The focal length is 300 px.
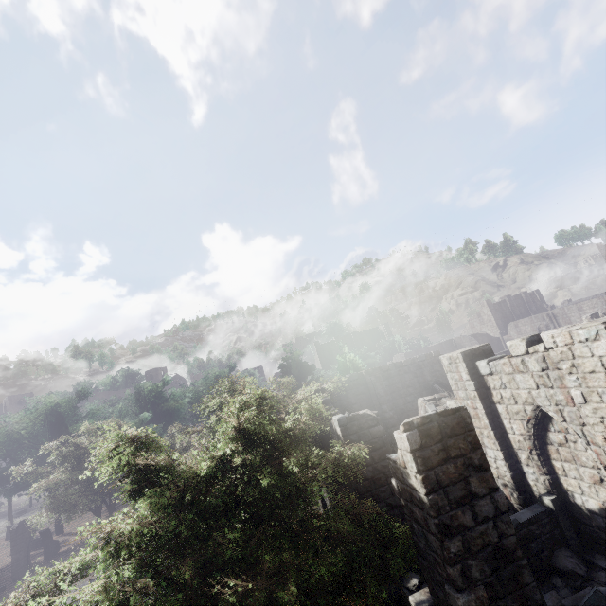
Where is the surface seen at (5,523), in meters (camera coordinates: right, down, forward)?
(-35.44, 26.20, 36.06)

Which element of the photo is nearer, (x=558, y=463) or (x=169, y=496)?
(x=169, y=496)

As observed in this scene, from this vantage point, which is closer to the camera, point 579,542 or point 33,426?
point 579,542

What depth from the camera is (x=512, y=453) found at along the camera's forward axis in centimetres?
992

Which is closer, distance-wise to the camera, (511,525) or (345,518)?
(511,525)

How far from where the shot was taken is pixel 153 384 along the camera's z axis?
143ft

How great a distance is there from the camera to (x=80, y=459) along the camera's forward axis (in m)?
21.8

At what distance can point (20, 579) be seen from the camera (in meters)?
20.8

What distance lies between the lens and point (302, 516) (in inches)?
264

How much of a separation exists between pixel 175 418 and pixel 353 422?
4027 centimetres

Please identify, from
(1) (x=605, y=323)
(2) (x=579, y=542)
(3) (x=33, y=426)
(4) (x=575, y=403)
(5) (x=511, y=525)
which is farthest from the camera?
(3) (x=33, y=426)

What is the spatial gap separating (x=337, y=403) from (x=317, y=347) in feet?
167

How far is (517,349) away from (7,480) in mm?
41340

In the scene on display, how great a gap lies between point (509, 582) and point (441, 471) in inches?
72.0

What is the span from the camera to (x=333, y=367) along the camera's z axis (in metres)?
60.6

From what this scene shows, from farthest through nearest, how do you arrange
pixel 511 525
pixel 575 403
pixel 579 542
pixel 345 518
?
pixel 579 542 > pixel 575 403 > pixel 345 518 > pixel 511 525

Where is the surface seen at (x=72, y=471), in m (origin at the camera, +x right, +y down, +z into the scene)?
(-15.78, 11.50, 20.73)

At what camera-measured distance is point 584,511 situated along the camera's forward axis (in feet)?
27.2

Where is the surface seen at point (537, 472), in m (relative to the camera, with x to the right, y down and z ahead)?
(7.06, 5.09, 9.13)

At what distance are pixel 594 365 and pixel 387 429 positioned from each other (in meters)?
14.3

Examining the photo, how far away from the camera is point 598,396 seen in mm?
6723

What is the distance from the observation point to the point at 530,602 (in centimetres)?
467

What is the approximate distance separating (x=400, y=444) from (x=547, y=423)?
254 inches
